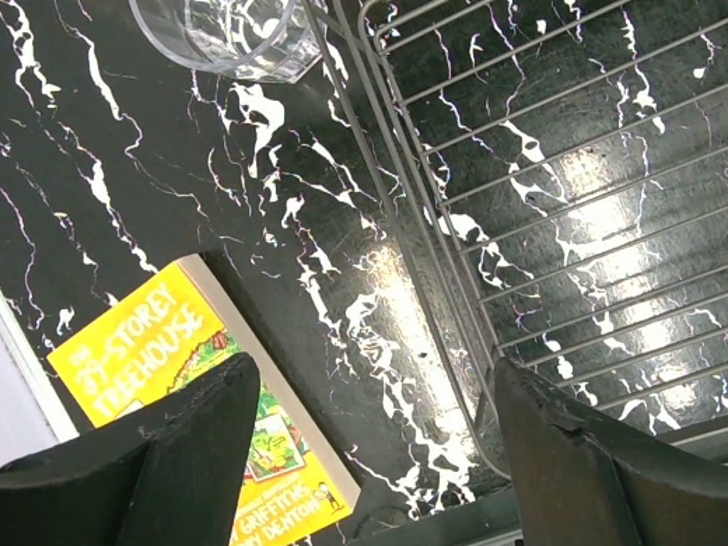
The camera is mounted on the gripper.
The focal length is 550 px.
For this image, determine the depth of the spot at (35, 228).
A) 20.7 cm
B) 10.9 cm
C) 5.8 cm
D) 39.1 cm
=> D)
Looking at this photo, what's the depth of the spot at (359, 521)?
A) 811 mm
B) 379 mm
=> B)
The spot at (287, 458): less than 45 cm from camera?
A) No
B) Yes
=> B)
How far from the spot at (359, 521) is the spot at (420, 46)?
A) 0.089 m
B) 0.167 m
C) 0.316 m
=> C)
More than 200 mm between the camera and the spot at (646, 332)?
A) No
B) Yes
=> B)
